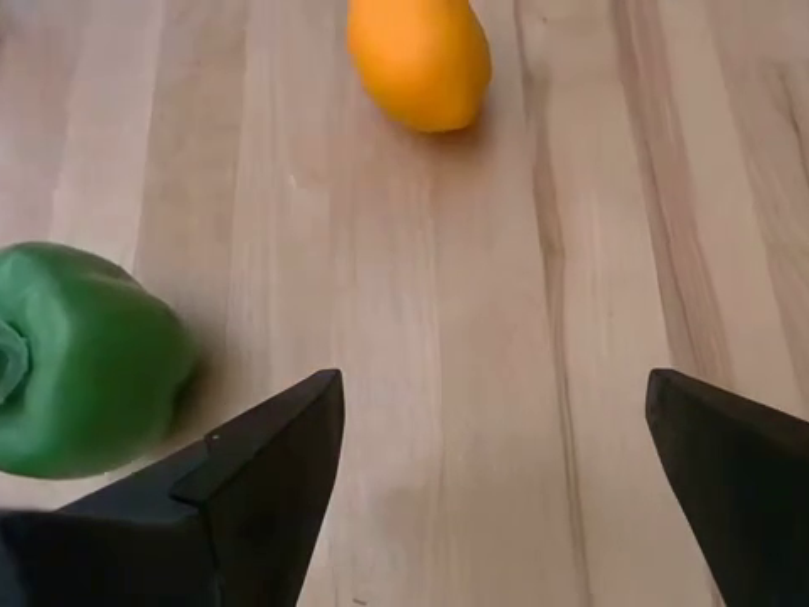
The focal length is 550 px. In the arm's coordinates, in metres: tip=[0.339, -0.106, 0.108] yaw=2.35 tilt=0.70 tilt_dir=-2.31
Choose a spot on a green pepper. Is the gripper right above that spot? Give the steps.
Green pepper: pixel (49, 356)
Going straight down, the gripper lands at: (487, 455)
Gap right in the picture ≈ -0.130 m
Gap up in the picture ≈ 0.023 m
Picture right, in the arm's axes = (cos(yaw), sin(yaw)) = (cos(2.35), sin(2.35)) = (-0.703, 0.711)
Picture up, in the arm's axes = (-sin(yaw), cos(yaw)) = (-0.711, -0.703)
Move = gap right × picture right + gap up × picture up = -0.130 × (-0.703, 0.711) + 0.023 × (-0.711, -0.703) = (0.075, -0.109) m
Goal = tip + move = (0.339, -0.106) + (0.075, -0.109) = (0.414, -0.215) m
Distance to move = √(0.075² + (-0.109)²) = 0.132 m
Lined up (within 0.02 m)? 0.132 ≥ 0.02, so no
